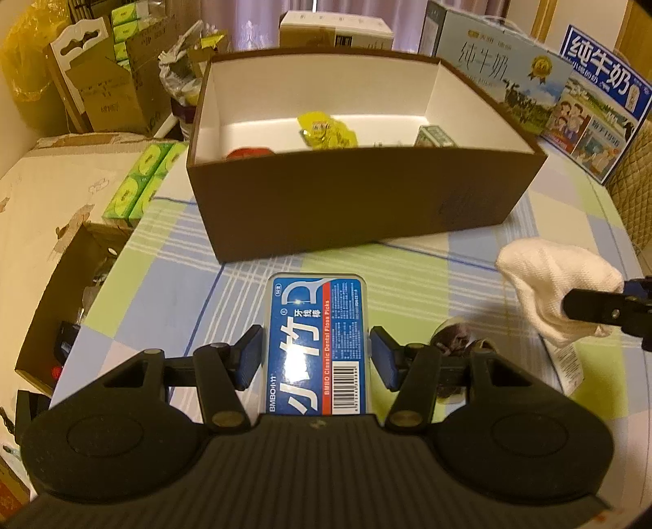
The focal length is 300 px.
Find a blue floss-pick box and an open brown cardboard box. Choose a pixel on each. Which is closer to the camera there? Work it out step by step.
Blue floss-pick box: pixel (318, 326), depth: about 14.6 cm
Open brown cardboard box: pixel (359, 200), depth: about 24.6 cm
Comparison: 14.6 < 24.6
Closer: blue floss-pick box
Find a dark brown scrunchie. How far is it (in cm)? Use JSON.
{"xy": [457, 338], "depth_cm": 21.1}
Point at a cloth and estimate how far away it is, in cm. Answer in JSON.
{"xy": [554, 281], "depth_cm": 14.5}
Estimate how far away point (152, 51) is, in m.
0.766
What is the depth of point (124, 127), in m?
0.866
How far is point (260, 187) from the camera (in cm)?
21.1
